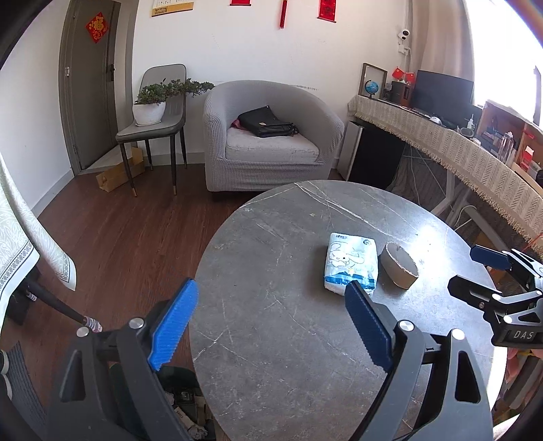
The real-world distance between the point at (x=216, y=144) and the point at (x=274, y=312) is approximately 34.7 inches.
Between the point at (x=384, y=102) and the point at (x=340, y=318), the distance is 56.0 inches.
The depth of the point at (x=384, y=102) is 41.2 inches.
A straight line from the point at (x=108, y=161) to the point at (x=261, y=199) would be 84.4 inches long.
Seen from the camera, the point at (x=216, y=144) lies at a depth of 35.0 inches.
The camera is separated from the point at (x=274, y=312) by 6.9 inches.
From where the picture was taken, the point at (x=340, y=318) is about 6.8 inches away.
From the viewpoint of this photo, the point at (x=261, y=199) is 12.1 inches away.
